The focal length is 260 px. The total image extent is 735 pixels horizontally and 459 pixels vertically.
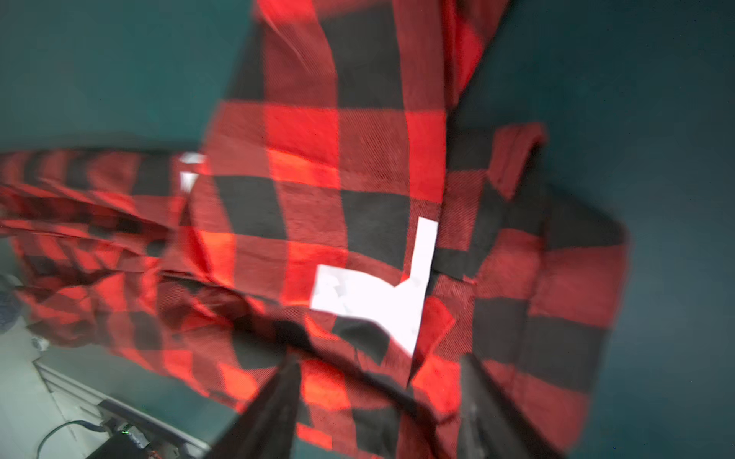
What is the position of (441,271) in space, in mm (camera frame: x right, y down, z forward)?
(37, 24, 137)

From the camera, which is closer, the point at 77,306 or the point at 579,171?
the point at 579,171

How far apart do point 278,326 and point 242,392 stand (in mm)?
72

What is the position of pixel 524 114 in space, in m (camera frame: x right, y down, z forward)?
(0.070, -0.047, 0.119)

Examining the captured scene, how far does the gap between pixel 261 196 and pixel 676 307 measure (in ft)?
0.70

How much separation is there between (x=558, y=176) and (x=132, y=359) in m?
0.41

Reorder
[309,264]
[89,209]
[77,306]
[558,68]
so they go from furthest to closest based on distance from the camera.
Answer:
1. [77,306]
2. [89,209]
3. [309,264]
4. [558,68]

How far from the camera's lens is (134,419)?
0.39 meters

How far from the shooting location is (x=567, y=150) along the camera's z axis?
0.12 metres

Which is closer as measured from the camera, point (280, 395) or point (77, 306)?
point (280, 395)

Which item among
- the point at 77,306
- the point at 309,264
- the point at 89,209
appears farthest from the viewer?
the point at 77,306

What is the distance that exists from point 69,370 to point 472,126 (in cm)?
73.4

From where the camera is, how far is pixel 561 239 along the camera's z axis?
0.12 metres

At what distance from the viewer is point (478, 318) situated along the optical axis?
143 millimetres

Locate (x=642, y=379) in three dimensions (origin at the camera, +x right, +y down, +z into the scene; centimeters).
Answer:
(14.0, 7.6, 13.3)

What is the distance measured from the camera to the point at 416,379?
166mm

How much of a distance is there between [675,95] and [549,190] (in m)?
0.05

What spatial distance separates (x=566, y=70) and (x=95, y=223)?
36.5 centimetres

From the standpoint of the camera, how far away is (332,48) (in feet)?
0.40

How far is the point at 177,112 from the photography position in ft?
0.64

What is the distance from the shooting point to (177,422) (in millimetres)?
360

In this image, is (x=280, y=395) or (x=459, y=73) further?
(x=459, y=73)

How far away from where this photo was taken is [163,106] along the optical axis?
0.20 metres
